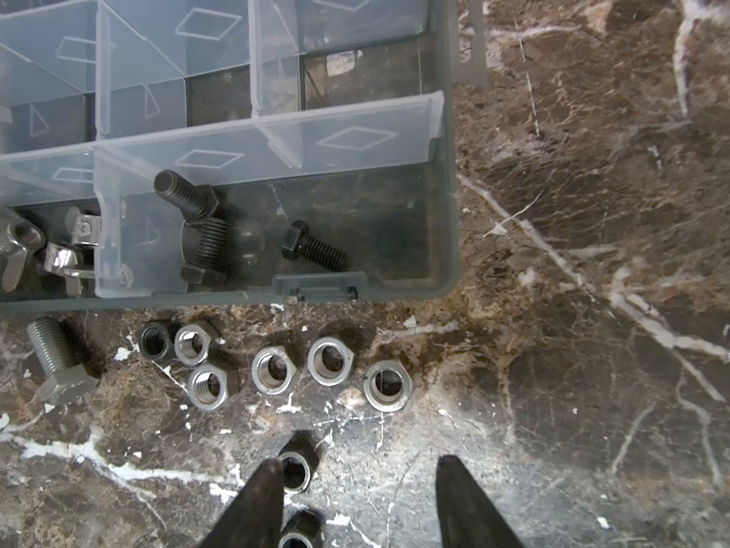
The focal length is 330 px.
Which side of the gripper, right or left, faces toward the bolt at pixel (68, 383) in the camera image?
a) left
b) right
a
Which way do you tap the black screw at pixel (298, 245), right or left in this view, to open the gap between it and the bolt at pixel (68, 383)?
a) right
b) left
a
